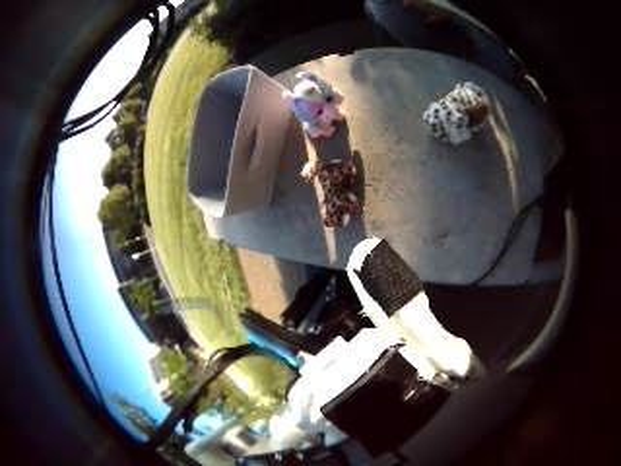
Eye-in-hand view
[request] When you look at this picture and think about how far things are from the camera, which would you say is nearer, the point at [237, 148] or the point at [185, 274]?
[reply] point at [237, 148]
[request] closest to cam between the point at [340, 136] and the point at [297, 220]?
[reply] point at [340, 136]
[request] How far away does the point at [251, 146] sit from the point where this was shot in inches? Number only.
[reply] 11
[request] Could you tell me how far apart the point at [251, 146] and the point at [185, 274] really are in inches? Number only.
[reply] 189
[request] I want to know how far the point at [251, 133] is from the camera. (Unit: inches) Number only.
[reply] 10
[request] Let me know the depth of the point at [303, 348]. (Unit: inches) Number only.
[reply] 12
